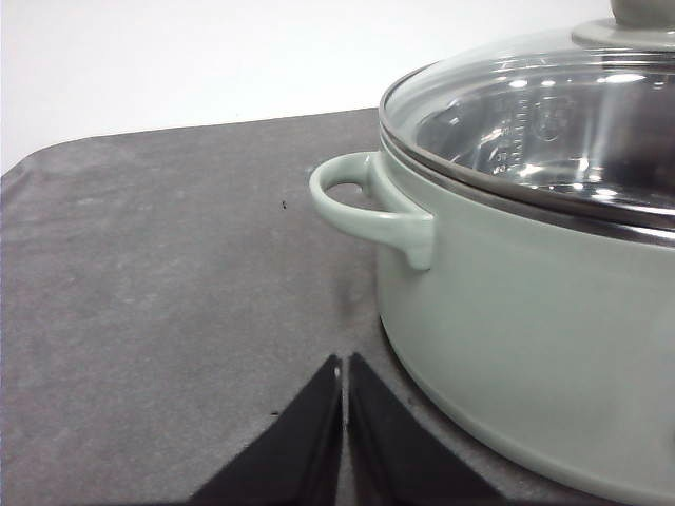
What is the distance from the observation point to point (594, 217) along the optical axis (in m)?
0.134

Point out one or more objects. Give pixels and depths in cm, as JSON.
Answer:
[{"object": "steamer", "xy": [527, 296], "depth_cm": 15.9}]

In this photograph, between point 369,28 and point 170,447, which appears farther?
point 369,28

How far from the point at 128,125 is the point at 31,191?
18.9cm

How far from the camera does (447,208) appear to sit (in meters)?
0.171

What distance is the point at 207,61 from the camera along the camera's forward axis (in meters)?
0.667

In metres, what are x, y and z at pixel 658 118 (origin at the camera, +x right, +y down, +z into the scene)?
(0.198, -0.086, 0.309)

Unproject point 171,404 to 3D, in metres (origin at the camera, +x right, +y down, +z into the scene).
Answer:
(-0.102, 0.086, 0.272)

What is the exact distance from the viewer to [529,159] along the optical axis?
0.334 m

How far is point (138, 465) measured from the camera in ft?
0.790

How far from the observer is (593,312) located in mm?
148

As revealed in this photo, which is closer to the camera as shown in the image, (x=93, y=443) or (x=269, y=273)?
(x=93, y=443)

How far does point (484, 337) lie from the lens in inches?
7.12

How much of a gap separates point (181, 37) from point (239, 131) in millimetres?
140

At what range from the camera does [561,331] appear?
157 millimetres

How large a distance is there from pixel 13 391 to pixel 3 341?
2.27 inches

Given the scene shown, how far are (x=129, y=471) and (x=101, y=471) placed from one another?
0.57 inches

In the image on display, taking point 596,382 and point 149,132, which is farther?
point 149,132
